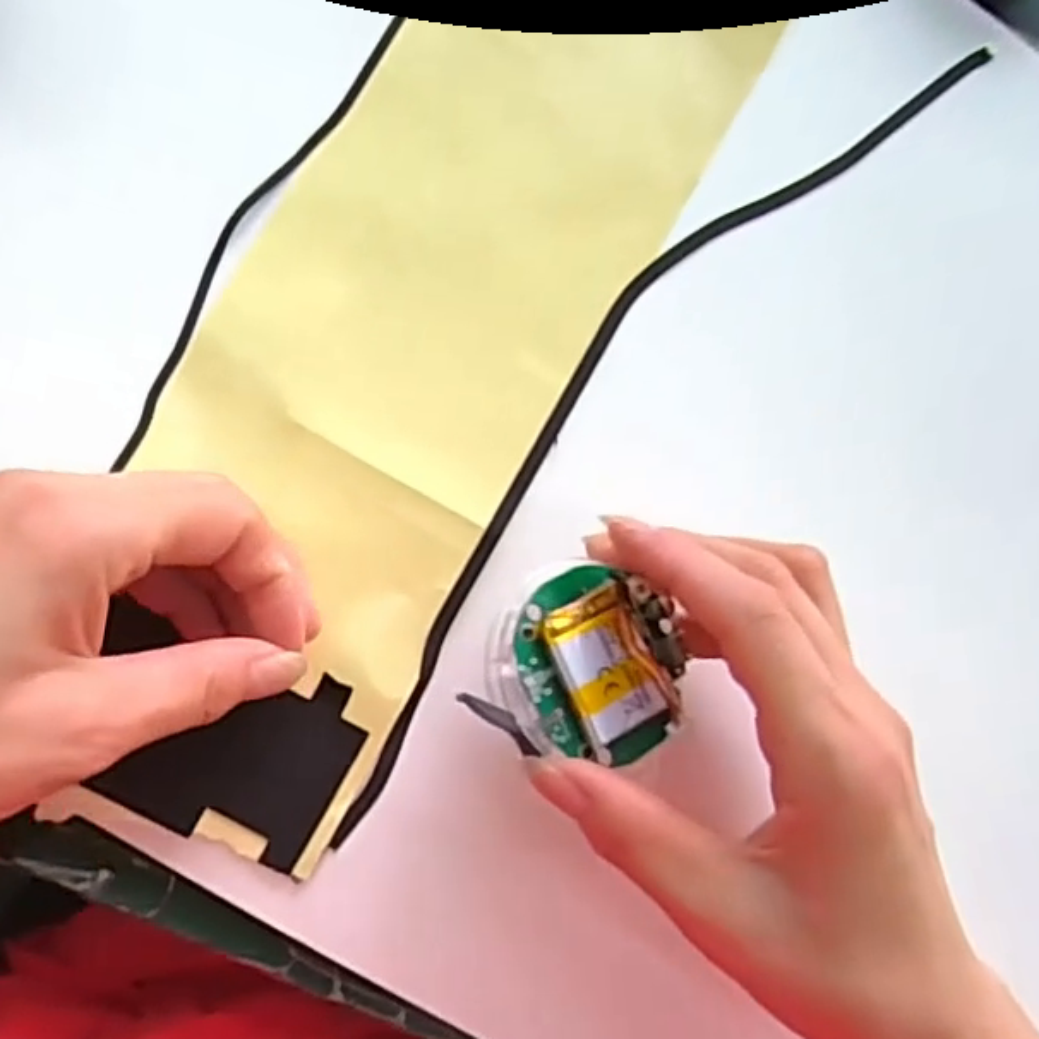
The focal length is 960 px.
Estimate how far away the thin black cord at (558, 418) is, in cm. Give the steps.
Edge pixels: (986, 45), (330, 842)
Physical span ≈ 32.9 cm
Span in the image = √((986 - 330)² + (842 - 45)²) = 1032 px
Depth = focal length · physical span / span in the image = 960 · 32.9 / 1032 = 30.6 cm
